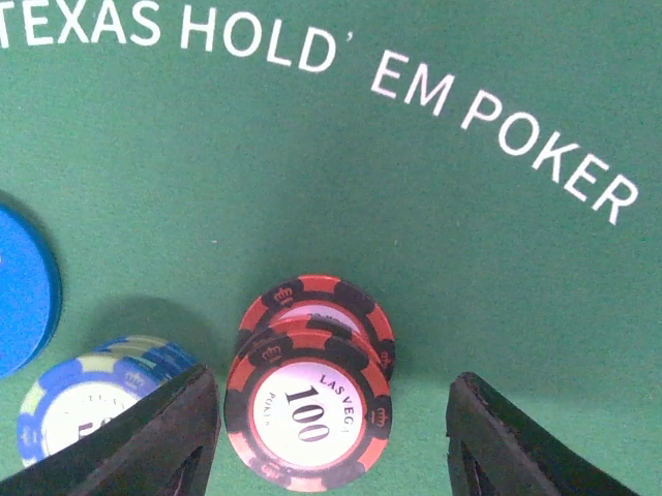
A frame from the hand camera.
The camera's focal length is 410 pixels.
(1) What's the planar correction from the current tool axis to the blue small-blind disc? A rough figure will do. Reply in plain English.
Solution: Translate 77 mm to the left and 19 mm up.
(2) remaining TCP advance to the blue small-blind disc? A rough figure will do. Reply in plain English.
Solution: Still 14 mm.
